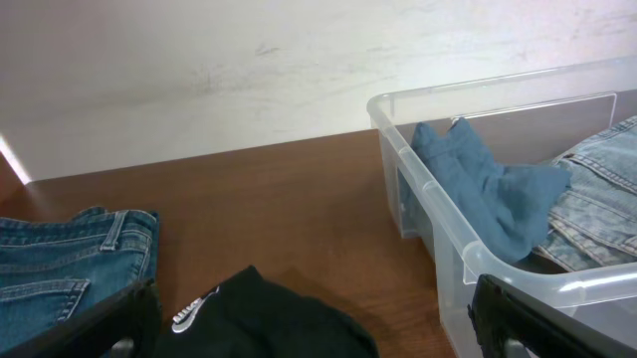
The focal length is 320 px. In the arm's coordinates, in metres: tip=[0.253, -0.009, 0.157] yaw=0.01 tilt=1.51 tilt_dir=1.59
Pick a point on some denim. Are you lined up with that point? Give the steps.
Denim: pixel (72, 262)
Where the gripper would land, going straight down: below the image
Gap right in the image: about -0.274 m
Gap up in the image: about 0.177 m
Image right, in the arm's axes = (cos(yaw), sin(yaw)) = (cos(0.01), sin(0.01)) = (1.000, 0.010)
Image up, in the arm's axes = (-sin(yaw), cos(yaw)) = (-0.010, 1.000)
Move = gap right * image right + gap up * image up = -0.274 * (1.000, 0.010) + 0.177 * (-0.010, 1.000) = (-0.276, 0.174) m
Target = tip + move = (0.253, -0.009) + (-0.276, 0.174) = (-0.023, 0.165) m
Length of the move = sqrt((-0.276)^2 + 0.174^2) = 0.326 m
Lined up (within 0.02 m)? 0.326 >= 0.02, so no
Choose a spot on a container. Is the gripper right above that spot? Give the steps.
Container: pixel (535, 110)
Where the gripper would land, going straight down: below the image
Gap right in the image: about 0.237 m
Gap up in the image: about 0.287 m
Image right, in the arm's axes = (cos(yaw), sin(yaw)) = (cos(0.01), sin(0.01)) = (1.000, 0.010)
Image up, in the arm's axes = (-sin(yaw), cos(yaw)) = (-0.010, 1.000)
Move = gap right * image right + gap up * image up = 0.237 * (1.000, 0.010) + 0.287 * (-0.010, 1.000) = (0.234, 0.289) m
Target = tip + move = (0.253, -0.009) + (0.234, 0.289) = (0.487, 0.280) m
Length of the move = sqrt(0.234^2 + 0.289^2) = 0.372 m
Lined up (within 0.02 m)? 0.372 >= 0.02, so no
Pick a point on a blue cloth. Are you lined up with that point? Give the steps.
Blue cloth: pixel (503, 195)
Where the gripper would land, going straight down: below the image
Gap right in the image: about 0.158 m
Gap up in the image: about 0.186 m
Image right, in the arm's axes = (cos(yaw), sin(yaw)) = (cos(0.01), sin(0.01)) = (1.000, 0.010)
Image up, in the arm's axes = (-sin(yaw), cos(yaw)) = (-0.010, 1.000)
Move = gap right * image right + gap up * image up = 0.158 * (1.000, 0.010) + 0.186 * (-0.010, 1.000) = (0.156, 0.188) m
Target = tip + move = (0.253, -0.009) + (0.156, 0.188) = (0.409, 0.179) m
Length of the move = sqrt(0.156^2 + 0.188^2) = 0.244 m
Lined up (within 0.02 m)? 0.244 >= 0.02, so no
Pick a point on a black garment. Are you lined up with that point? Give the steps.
Black garment: pixel (257, 321)
Where the gripper would land, going straight down: below the image
Gap right in the image: about -0.062 m
Gap up in the image: about 0.089 m
Image right, in the arm's axes = (cos(yaw), sin(yaw)) = (cos(0.01), sin(0.01)) = (1.000, 0.010)
Image up, in the arm's axes = (-sin(yaw), cos(yaw)) = (-0.010, 1.000)
Move = gap right * image right + gap up * image up = -0.062 * (1.000, 0.010) + 0.089 * (-0.010, 1.000) = (-0.063, 0.088) m
Target = tip + move = (0.253, -0.009) + (-0.063, 0.088) = (0.190, 0.079) m
Length of the move = sqrt((-0.063)^2 + 0.088^2) = 0.108 m
Lined up (within 0.02 m)? 0.108 >= 0.02, so no
